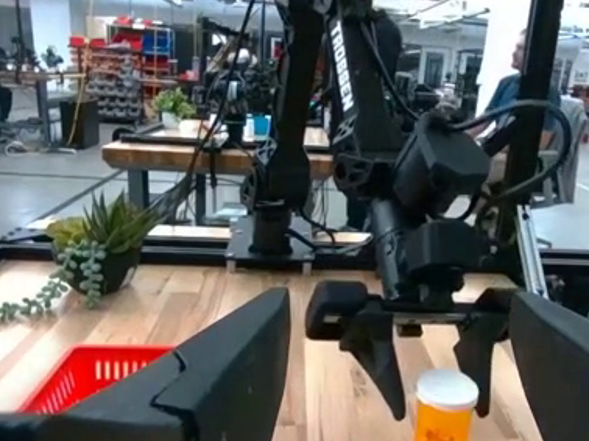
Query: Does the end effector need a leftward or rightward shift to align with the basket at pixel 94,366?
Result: left
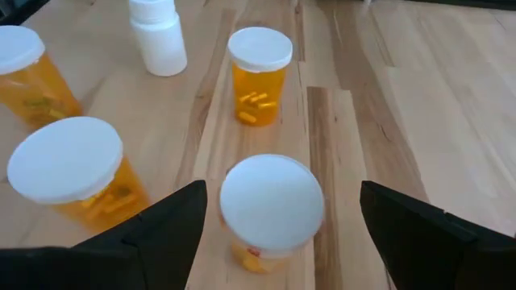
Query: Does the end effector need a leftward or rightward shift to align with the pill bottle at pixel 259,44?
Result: left
